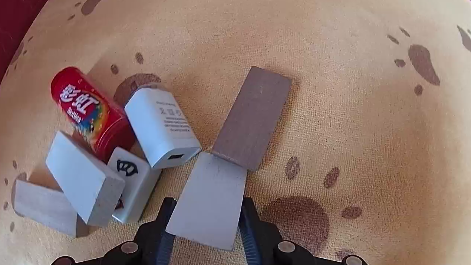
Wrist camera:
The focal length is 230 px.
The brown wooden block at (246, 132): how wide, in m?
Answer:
About 0.026 metres.
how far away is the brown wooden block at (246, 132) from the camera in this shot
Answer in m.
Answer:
0.123 metres from the camera.
